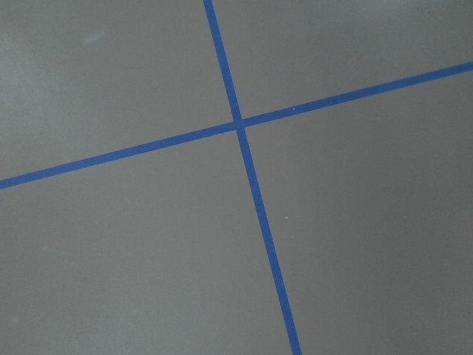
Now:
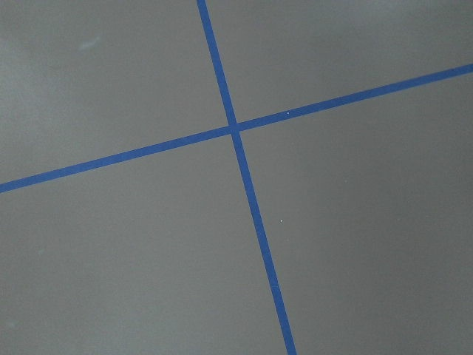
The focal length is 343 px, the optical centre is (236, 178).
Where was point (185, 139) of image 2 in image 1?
[190, 135]
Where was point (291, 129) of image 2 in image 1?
[297, 125]
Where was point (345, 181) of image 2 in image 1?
[351, 178]
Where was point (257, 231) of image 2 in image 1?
[262, 227]
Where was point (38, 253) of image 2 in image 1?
[42, 249]
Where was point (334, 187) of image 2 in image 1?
[339, 184]
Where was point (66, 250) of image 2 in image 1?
[70, 246]
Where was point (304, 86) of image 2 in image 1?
[309, 82]
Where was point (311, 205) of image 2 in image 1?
[316, 202]
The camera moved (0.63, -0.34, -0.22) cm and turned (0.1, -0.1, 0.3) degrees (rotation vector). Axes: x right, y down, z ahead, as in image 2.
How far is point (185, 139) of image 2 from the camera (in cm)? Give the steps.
In image 1: (190, 135)
Lens distortion: small
Without the rotation = (190, 135) rotated by (-0.1, 0.1, -0.3) degrees = (190, 136)
Parallax in x = 190 − 185 = 5 px, too small to triangulate
Depth ≈ 40.4 cm
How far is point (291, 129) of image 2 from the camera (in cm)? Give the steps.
In image 1: (297, 125)
Lens distortion: small
Without the rotation = (297, 125) rotated by (-0.1, 0.1, -0.3) degrees = (297, 125)
Parallax in x = 297 − 291 = 6 px, too small to triangulate
Depth ≈ 40.4 cm
